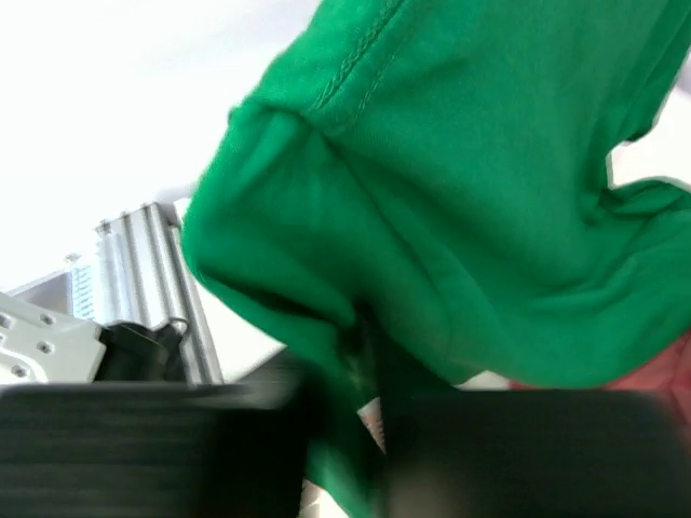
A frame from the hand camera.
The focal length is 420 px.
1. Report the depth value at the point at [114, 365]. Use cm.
31.1 cm.
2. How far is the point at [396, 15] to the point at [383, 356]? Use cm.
8.1 cm.
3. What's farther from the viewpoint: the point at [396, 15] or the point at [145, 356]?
The point at [145, 356].
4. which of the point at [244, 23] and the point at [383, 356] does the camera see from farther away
The point at [244, 23].
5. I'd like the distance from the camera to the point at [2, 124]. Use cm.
43.6 cm.
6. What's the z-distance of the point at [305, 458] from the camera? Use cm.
7.4 cm.
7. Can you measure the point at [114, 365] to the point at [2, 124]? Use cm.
31.6 cm.
